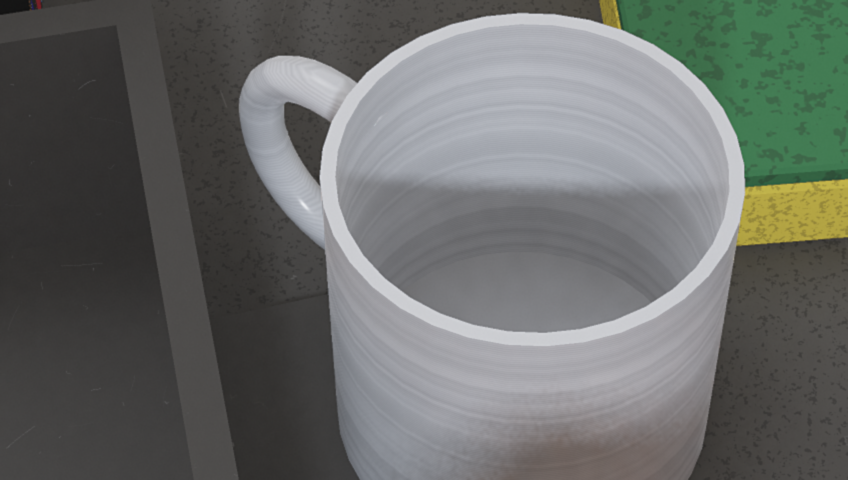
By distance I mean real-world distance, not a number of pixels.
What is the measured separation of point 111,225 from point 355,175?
91mm

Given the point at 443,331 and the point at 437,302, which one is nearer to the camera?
the point at 443,331

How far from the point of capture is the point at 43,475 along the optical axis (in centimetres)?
51.1

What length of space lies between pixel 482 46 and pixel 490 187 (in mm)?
49

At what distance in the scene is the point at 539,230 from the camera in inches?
21.09

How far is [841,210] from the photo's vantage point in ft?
1.773

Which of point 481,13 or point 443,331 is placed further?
point 481,13

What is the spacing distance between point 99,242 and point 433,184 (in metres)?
0.088

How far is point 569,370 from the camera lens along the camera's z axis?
43.8cm

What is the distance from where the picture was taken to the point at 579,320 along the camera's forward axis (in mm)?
531

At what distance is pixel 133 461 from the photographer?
512 millimetres

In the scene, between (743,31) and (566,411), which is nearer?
(566,411)

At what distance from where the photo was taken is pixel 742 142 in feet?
1.743

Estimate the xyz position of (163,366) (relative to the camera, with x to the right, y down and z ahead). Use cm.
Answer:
(-6.0, 2.9, 52.8)

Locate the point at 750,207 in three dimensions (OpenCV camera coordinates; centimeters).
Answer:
(7.6, -0.8, 53.6)

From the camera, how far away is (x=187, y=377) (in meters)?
0.440

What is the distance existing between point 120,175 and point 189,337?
3.87 inches
